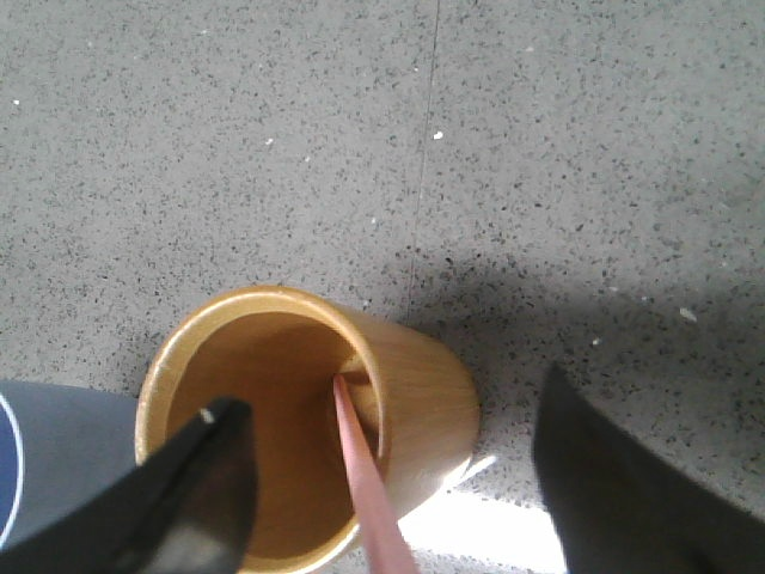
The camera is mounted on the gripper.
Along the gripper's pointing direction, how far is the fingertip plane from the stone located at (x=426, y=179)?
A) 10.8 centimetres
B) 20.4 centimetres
B) 20.4 centimetres
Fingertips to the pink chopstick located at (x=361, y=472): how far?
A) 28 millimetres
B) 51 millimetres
A) 28 millimetres
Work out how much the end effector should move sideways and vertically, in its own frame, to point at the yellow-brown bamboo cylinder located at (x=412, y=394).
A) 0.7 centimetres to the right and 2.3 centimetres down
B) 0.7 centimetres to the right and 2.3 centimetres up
A) 0.7 centimetres to the right and 2.3 centimetres down
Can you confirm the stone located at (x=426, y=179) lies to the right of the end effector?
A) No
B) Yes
B) Yes
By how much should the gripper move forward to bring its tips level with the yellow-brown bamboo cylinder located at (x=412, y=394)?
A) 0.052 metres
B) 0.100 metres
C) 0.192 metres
A) 0.052 metres
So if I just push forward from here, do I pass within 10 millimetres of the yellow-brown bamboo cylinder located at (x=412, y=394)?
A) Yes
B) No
B) No
